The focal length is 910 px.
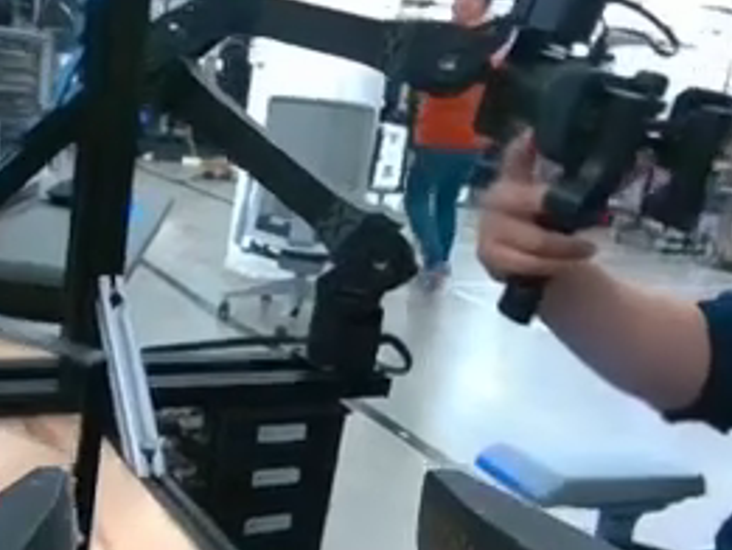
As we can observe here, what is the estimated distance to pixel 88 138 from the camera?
0.601 metres

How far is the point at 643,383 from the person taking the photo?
687 millimetres

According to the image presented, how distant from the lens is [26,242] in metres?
0.871

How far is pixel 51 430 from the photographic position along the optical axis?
599 mm

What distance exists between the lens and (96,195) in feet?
2.015

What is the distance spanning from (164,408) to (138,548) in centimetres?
20.9

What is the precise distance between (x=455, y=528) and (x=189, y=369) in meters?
0.645

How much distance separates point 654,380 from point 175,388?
13.44 inches

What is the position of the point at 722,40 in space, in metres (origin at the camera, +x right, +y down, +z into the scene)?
(1.643, -1.101, 4.880)

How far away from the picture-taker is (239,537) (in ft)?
2.450

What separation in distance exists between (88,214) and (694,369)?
0.433m

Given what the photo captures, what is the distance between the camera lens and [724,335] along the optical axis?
68.6cm

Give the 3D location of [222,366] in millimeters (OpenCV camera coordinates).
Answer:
(-119, 75, 745)

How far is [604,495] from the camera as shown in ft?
2.908

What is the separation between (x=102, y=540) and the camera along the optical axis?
47.8cm

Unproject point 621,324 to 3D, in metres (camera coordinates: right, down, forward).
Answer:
(0.168, 0.035, 0.667)

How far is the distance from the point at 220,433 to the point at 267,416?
46mm
